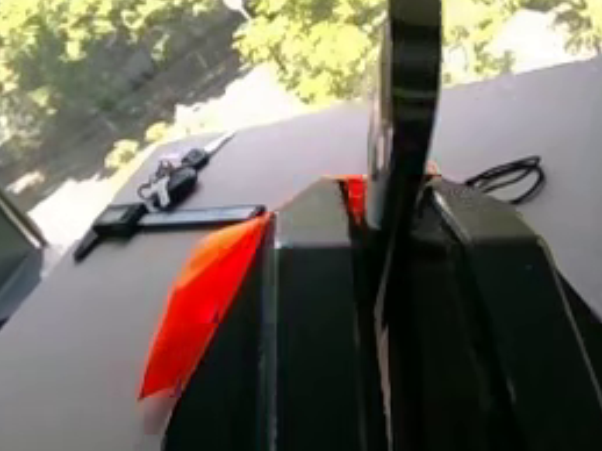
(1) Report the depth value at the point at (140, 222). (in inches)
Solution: ~31.8 inches
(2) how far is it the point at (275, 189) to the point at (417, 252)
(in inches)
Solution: ~25.4 inches
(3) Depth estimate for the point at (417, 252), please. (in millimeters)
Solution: ~81 millimeters
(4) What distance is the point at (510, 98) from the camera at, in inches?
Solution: ~24.0 inches
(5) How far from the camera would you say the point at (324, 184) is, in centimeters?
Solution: ~9.1 centimeters
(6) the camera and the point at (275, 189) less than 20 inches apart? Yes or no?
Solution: no
